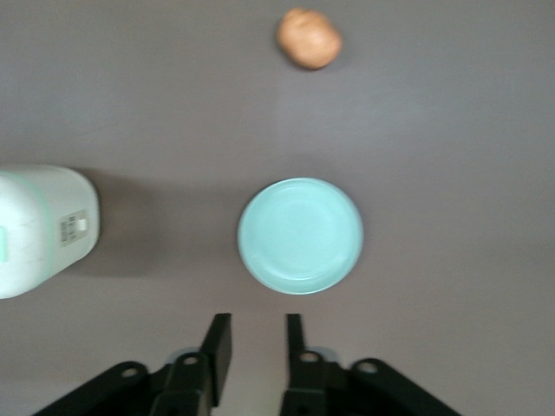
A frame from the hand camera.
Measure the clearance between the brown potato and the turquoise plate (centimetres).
16.5 cm
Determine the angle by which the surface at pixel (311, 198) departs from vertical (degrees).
83°
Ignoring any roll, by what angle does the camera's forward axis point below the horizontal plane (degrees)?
79°
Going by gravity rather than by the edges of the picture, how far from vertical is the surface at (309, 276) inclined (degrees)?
73°
